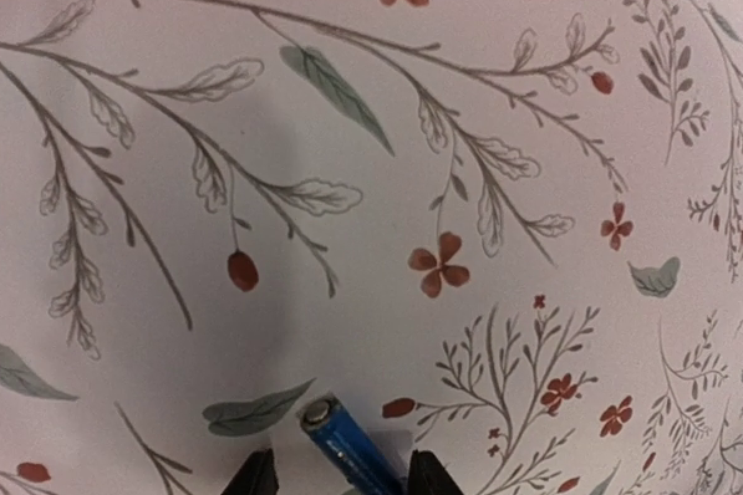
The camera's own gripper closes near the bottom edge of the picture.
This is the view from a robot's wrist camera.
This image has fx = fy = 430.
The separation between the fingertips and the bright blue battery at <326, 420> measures 0.7 inches.
